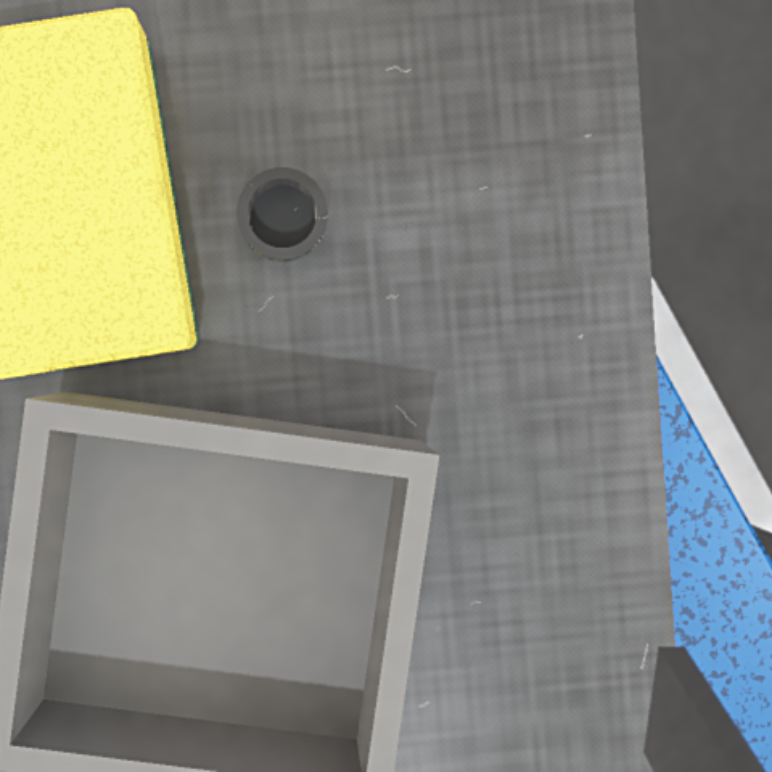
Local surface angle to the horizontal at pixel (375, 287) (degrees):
0
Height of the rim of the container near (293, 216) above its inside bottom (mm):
12
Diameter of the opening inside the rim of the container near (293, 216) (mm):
23
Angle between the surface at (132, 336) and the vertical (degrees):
90
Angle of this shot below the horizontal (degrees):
84
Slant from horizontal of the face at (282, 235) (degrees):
0
